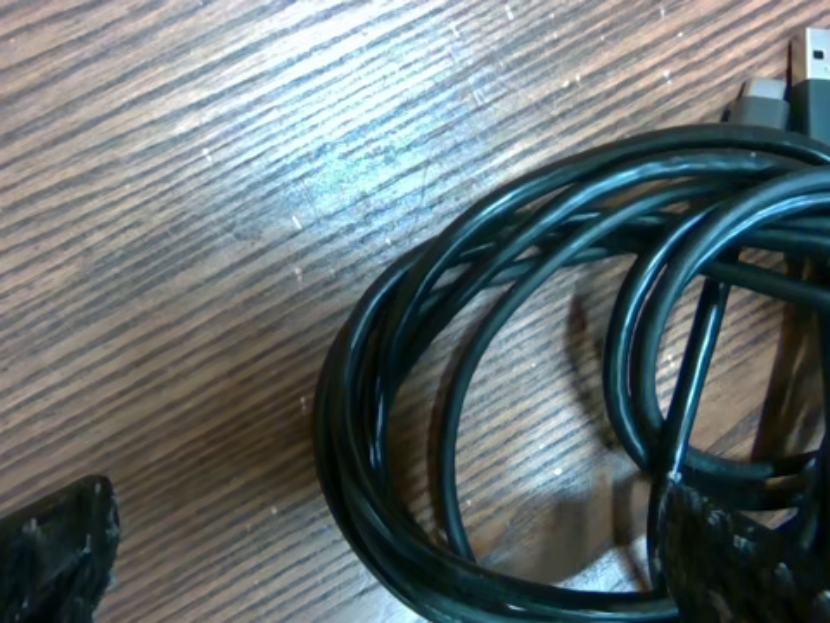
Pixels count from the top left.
Is the gripper to the left of the black USB plug located at (829,94) in the image? True or false?
true
How far is the black USB plug located at (829,94) in front of your fingers, counting only the gripper's forward direction? Answer in cm. Digits only.
6.0
In the wrist-mounted camera's frame, is an up or a down shift needed to point at the black USB plug located at (829,94)?
up
